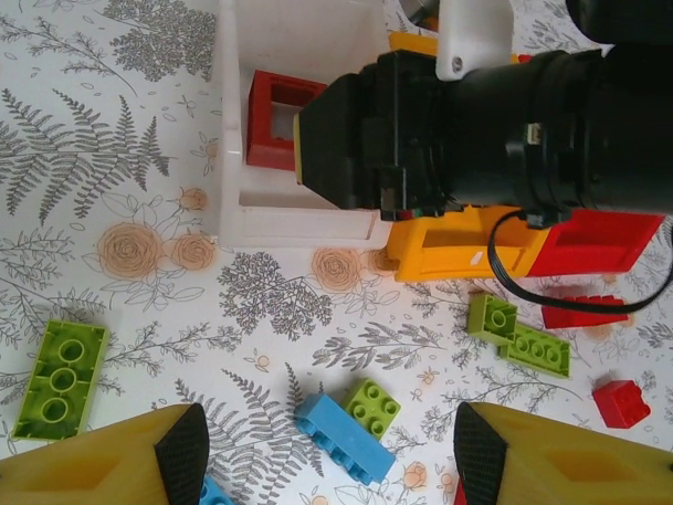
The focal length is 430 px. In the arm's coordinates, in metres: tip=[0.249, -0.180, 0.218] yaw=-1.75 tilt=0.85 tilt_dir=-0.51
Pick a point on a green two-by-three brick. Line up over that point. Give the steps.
Green two-by-three brick: pixel (60, 376)
Where the gripper would land: (220, 419)
Offset right in the image: about -0.093 m
Offset up in the image: about 0.024 m
Image right, in the arm's axes = (cos(yaw), sin(yaw)) = (cos(-1.75), sin(-1.75)) = (-0.178, -0.984)
Image up, in the arm's axes = (-sin(yaw), cos(yaw)) = (0.984, -0.178)
Move = offset right * image right + offset up * image up = -0.093 * (-0.178, -0.984) + 0.024 * (0.984, -0.178) = (0.040, 0.087) m
New position = tip + move = (0.249, -0.180) + (0.040, 0.087) = (0.289, -0.093) m
Length of the move = sqrt(0.040^2 + 0.087^2) = 0.096 m
Lined up already (within 0.02 m)? 0.096 >= 0.02, so no
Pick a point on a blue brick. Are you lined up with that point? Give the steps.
Blue brick: pixel (342, 437)
Where the gripper would land: (220, 419)
Offset right in the image: about 0.071 m
Offset up in the image: about -0.011 m
Image right, in the arm's axes = (cos(yaw), sin(yaw)) = (cos(-1.75), sin(-1.75)) = (-0.178, -0.984)
Image up, in the arm's axes = (-sin(yaw), cos(yaw)) = (0.984, -0.178)
Move = offset right * image right + offset up * image up = 0.071 * (-0.178, -0.984) + (-0.011) * (0.984, -0.178) = (-0.023, -0.068) m
New position = tip + move = (0.249, -0.180) + (-0.023, -0.068) = (0.226, -0.248) m
Length of the move = sqrt((-0.023)^2 + (-0.068)^2) = 0.072 m
Lined up (within 0.02 m)? 0.072 >= 0.02, so no
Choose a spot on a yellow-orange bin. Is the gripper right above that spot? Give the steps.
Yellow-orange bin: pixel (452, 249)
Where the gripper would land: (220, 419)
Offset right in the image: about 0.155 m
Offset up in the image: about 0.116 m
Image right, in the arm's axes = (cos(yaw), sin(yaw)) = (cos(-1.75), sin(-1.75)) = (-0.178, -0.984)
Image up, in the arm's axes = (-sin(yaw), cos(yaw)) = (0.984, -0.178)
Move = offset right * image right + offset up * image up = 0.155 * (-0.178, -0.984) + 0.116 * (0.984, -0.178) = (0.087, -0.173) m
New position = tip + move = (0.249, -0.180) + (0.087, -0.173) = (0.336, -0.353) m
Length of the move = sqrt(0.087^2 + (-0.173)^2) = 0.194 m
Lined up (within 0.02 m)? 0.194 >= 0.02, so no
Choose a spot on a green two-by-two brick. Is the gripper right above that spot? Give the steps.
Green two-by-two brick: pixel (372, 407)
Where the gripper would land: (220, 419)
Offset right in the image: about 0.098 m
Offset up in the image: about 0.007 m
Image right, in the arm's axes = (cos(yaw), sin(yaw)) = (cos(-1.75), sin(-1.75)) = (-0.178, -0.984)
Image up, in the arm's axes = (-sin(yaw), cos(yaw)) = (0.984, -0.178)
Move = offset right * image right + offset up * image up = 0.098 * (-0.178, -0.984) + 0.007 * (0.984, -0.178) = (-0.011, -0.098) m
New position = tip + move = (0.249, -0.180) + (-0.011, -0.098) = (0.238, -0.278) m
Length of the move = sqrt((-0.011)^2 + (-0.098)^2) = 0.099 m
Lined up (within 0.02 m)? 0.099 >= 0.02, so no
